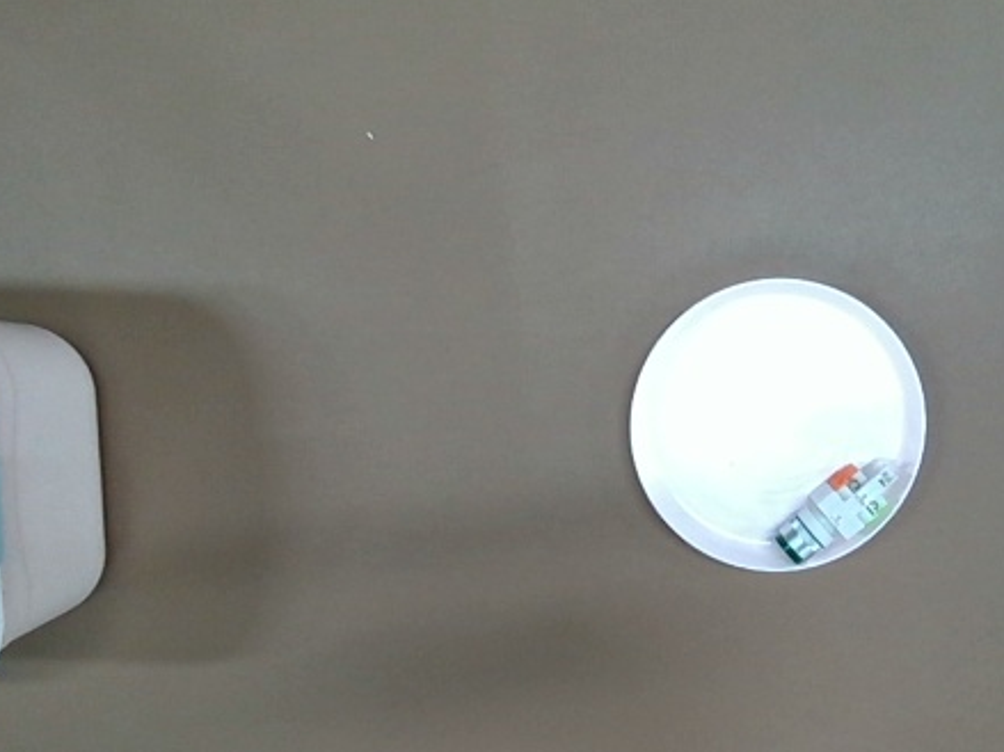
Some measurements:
width of the white plate at pixel (778, 382) in scene (metres): 0.184
